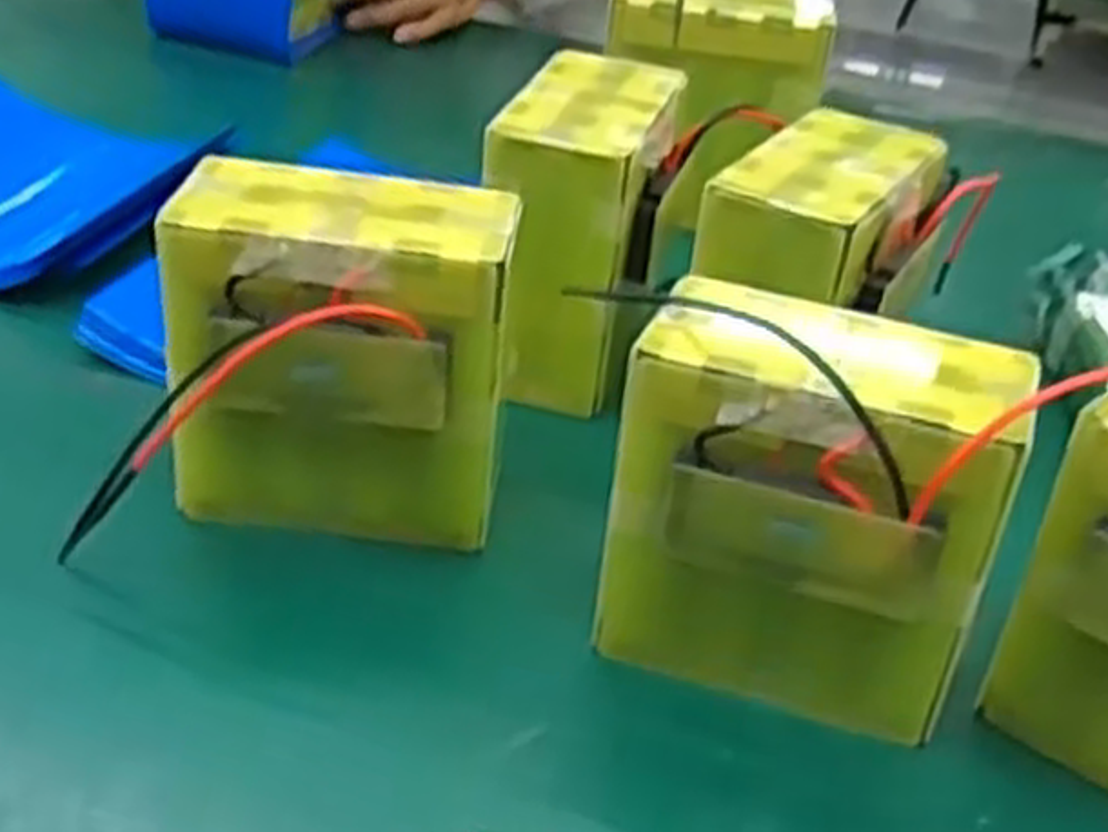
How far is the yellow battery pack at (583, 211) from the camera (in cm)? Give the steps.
Opposite edges: (595, 52), (519, 402)
Actual span ≈ 19.1 cm
Span in pixels = sqrt((595 - 519)^2 + (402 - 52)^2) = 358 px
Focal length ≈ 1410 px
Distance from the camera = focal length * actual span / span in pixels = 1410 * 19.1 / 358 = 75.2 cm
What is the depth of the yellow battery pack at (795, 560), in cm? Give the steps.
Opposite edges: (615, 454), (996, 555)
Actual span ≈ 15.5 cm
Span in pixels = sqrt((996 - 615)^2 + (555 - 454)^2) = 394 px
Distance from the camera = focal length * actual span / span in pixels = 1410 * 15.5 / 394 = 55.5 cm
